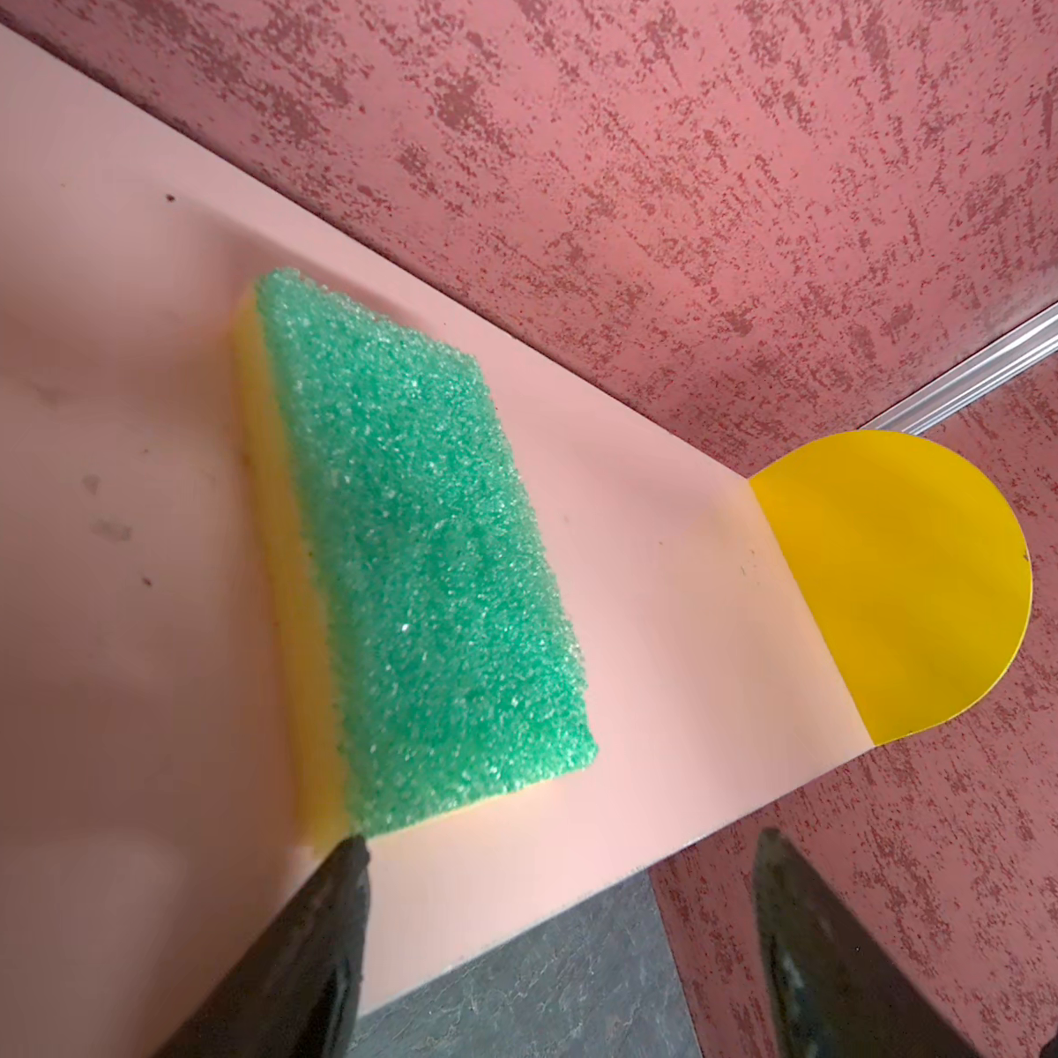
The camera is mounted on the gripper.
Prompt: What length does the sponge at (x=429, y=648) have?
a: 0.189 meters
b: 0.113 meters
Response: b: 0.113 meters

